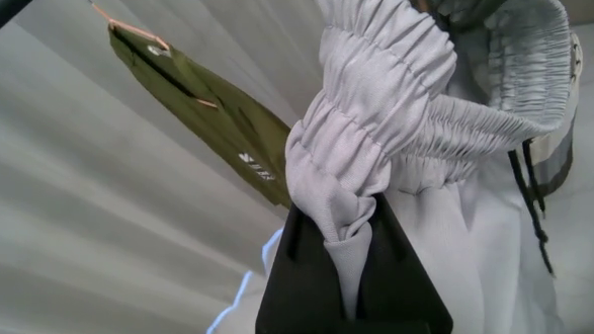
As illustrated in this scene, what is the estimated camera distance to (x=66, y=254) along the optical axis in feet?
3.226

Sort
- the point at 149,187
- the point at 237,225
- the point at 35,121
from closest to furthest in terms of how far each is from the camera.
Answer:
1. the point at 35,121
2. the point at 149,187
3. the point at 237,225

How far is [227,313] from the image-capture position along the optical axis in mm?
1444

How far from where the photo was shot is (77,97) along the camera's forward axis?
91.1 centimetres

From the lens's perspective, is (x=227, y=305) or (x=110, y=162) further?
(x=227, y=305)

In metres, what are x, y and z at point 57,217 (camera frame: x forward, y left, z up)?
(0.945, 0.689, -0.145)

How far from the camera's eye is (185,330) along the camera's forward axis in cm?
133.6

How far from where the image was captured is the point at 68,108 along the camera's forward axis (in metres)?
0.905

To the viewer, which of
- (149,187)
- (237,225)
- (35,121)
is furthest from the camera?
(237,225)

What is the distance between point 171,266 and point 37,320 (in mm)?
399

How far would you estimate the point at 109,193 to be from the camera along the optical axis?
3.355ft

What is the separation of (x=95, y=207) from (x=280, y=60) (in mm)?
820

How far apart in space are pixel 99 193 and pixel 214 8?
0.687m

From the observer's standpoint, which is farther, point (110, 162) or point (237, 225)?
point (237, 225)

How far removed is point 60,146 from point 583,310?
143.9 cm

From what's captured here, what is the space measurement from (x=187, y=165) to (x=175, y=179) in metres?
0.064

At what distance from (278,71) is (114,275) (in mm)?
931

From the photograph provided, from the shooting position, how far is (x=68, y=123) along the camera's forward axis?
91.3 centimetres

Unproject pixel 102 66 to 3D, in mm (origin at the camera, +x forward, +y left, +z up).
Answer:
(918, 540, 280)

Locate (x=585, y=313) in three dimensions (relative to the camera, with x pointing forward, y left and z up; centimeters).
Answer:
(78.6, -72.0, -36.5)

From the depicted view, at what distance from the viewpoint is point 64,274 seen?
99.3 centimetres

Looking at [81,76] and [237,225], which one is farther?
[237,225]

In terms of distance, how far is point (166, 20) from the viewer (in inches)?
38.67
